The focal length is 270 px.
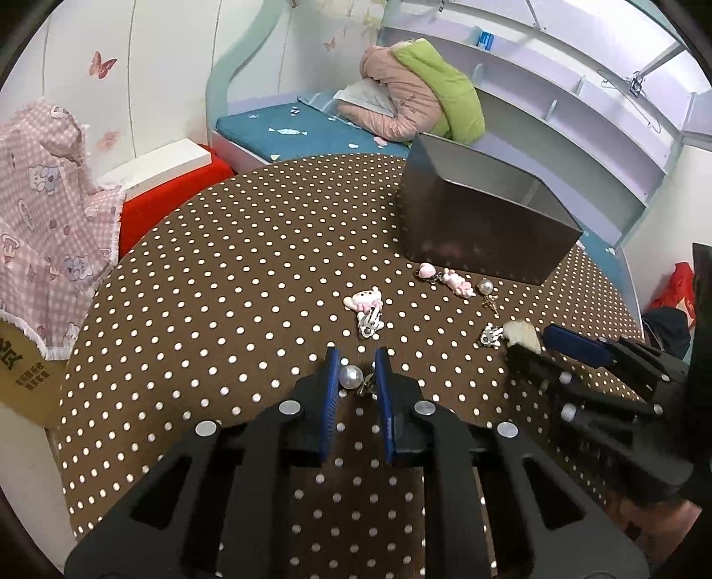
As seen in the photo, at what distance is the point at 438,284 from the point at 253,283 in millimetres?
123

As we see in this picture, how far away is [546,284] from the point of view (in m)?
0.218

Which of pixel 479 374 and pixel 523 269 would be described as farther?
pixel 523 269

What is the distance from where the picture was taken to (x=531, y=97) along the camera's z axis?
0.965 meters

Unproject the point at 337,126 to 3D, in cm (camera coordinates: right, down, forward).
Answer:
(-8.5, -75.6, 113.0)

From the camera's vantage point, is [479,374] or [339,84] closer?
[479,374]

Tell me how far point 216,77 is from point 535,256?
1.369 meters

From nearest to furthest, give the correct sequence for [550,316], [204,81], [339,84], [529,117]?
[550,316], [204,81], [529,117], [339,84]

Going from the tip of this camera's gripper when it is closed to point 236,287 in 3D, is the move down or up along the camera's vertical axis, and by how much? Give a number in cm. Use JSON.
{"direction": "up", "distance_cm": 3.5}

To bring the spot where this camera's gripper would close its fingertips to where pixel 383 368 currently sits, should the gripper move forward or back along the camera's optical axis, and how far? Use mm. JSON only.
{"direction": "back", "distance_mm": 29}

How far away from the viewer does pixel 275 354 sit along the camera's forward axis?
13.1 centimetres

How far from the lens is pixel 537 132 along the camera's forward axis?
3.531 ft

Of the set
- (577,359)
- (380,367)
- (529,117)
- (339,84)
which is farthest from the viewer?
(339,84)

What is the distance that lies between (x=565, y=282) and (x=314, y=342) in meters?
0.263

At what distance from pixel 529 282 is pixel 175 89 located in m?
1.366

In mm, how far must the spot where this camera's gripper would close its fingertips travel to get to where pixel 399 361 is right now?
27

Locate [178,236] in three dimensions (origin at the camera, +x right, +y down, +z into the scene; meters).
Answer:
(-0.130, -0.037, 0.168)

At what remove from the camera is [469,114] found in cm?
101.4

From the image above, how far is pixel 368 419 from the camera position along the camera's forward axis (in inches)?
4.70

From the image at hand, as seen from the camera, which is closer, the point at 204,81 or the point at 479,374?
the point at 479,374

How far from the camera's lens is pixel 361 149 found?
989 millimetres

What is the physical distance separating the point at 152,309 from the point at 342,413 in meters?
0.123

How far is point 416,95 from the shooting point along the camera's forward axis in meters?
0.950

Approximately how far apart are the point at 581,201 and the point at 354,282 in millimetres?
1642

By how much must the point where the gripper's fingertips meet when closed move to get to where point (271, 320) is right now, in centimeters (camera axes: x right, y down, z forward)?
(-4.6, -1.7, 1.3)

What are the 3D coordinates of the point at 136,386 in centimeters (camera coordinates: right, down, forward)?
(-11.2, 5.1, 9.9)

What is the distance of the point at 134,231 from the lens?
737 millimetres
